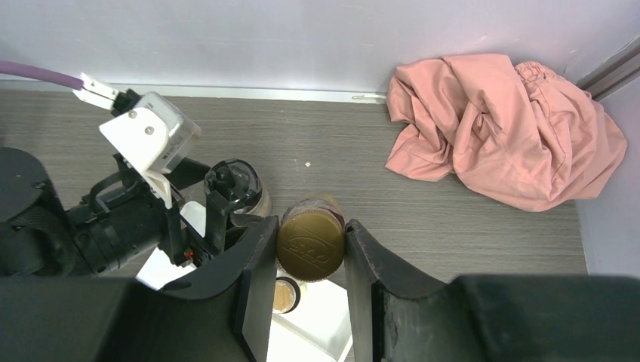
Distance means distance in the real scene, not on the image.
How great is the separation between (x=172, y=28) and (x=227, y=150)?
6.92 inches

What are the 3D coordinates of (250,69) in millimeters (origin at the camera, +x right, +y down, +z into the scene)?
(-99, -175, 492)

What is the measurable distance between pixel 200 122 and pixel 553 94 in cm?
48.1

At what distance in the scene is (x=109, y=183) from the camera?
267 millimetres

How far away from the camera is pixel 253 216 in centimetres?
33.1

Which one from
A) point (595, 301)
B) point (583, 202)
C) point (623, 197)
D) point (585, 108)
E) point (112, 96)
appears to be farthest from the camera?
point (583, 202)

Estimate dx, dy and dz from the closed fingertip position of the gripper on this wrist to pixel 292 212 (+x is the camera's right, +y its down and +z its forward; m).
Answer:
(-0.007, -0.006, -0.009)

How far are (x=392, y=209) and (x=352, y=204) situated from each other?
58 millimetres

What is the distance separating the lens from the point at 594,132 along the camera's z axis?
1.299 feet

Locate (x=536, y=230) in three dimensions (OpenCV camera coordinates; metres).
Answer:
(0.314, 0.065, 0.462)

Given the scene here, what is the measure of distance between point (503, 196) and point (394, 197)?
144mm

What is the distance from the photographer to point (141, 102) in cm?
21.4

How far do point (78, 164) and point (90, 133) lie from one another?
0.171 feet

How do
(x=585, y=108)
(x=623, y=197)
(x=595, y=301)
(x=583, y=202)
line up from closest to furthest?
(x=595, y=301) → (x=585, y=108) → (x=623, y=197) → (x=583, y=202)

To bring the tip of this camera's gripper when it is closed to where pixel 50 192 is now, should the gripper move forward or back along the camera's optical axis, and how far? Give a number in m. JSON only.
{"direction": "forward", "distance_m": 0.031}

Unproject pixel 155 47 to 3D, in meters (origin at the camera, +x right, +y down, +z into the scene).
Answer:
(-0.224, -0.193, 0.452)

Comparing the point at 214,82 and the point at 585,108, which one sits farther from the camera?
the point at 214,82

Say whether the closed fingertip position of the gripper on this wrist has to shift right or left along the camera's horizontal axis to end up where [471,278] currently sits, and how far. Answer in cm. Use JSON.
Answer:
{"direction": "right", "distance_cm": 2.0}

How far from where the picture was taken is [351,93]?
523mm

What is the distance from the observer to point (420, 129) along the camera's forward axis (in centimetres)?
47.9

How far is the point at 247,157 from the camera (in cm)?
48.9

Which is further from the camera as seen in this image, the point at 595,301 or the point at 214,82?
the point at 214,82

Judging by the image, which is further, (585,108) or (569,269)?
(569,269)

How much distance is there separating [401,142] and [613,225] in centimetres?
30.4

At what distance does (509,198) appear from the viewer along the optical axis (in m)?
0.435

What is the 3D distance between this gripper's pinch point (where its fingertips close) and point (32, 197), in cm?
14.5

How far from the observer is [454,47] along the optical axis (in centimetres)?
42.8
